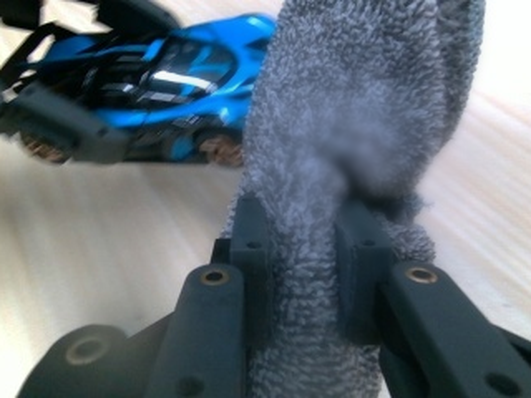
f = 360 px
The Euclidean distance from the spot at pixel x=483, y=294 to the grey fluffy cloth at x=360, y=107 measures eleven centimetres.
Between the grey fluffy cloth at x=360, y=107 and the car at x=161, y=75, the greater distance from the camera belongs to the car.
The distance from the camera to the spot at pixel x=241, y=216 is nine centimetres.
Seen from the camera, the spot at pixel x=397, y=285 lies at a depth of seven centimetres.
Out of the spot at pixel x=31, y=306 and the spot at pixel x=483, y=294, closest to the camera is the spot at pixel x=483, y=294.
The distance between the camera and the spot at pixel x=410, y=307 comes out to six centimetres.
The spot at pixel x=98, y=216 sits twenty-one centimetres from the camera.
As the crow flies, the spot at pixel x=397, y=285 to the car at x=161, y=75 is twelve centimetres.
